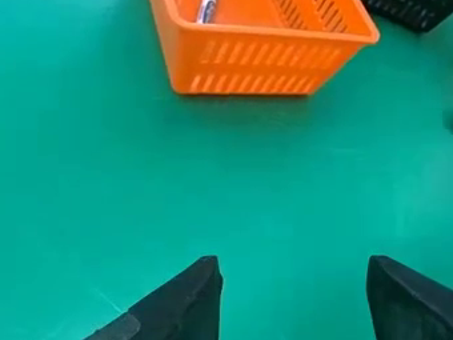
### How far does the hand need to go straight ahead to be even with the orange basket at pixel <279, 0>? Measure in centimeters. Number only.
23.2

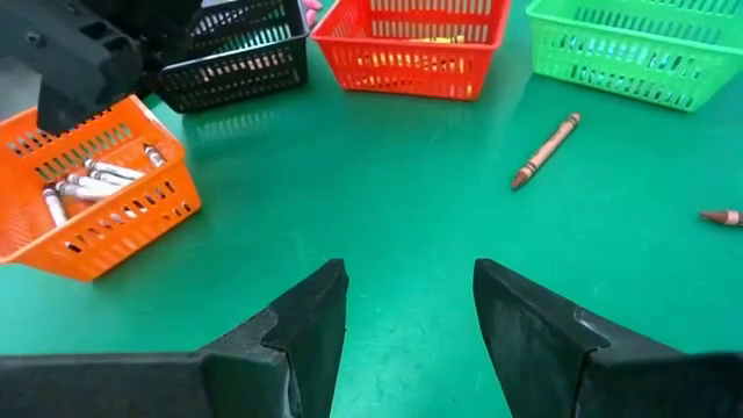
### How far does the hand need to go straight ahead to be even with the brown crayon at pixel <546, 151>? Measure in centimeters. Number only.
16.8

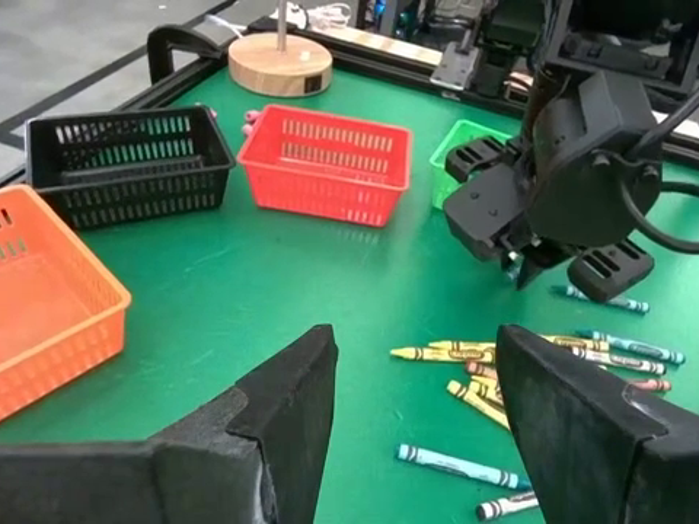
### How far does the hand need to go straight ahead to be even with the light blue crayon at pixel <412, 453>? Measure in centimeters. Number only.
14.4

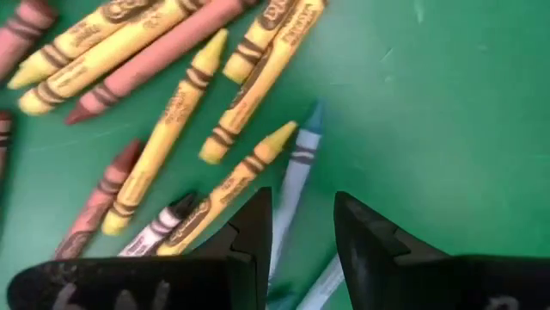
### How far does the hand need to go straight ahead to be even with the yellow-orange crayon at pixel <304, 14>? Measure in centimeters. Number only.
0.7

